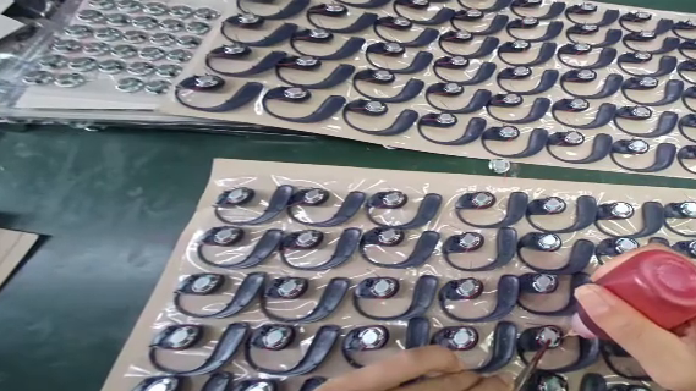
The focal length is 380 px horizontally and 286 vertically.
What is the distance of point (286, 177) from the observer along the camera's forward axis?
0.336 metres

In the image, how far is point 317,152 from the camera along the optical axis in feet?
1.109

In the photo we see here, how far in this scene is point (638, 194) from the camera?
242mm

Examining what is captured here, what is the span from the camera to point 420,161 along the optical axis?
308mm

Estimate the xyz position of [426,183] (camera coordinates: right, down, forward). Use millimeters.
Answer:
(57, -12, 299)

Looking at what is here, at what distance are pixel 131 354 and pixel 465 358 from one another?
20.6cm

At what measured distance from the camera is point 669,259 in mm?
137

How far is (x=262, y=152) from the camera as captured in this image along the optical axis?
353mm

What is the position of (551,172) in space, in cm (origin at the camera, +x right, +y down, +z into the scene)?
(15.5, -2.1, 27.5)

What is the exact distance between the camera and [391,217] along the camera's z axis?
30.1 centimetres

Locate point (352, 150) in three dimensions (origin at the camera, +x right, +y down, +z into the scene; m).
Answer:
(0.003, -0.048, 0.332)

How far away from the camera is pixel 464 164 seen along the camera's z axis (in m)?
0.294

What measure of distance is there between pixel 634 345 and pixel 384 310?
164mm

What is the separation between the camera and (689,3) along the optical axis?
27.7 cm
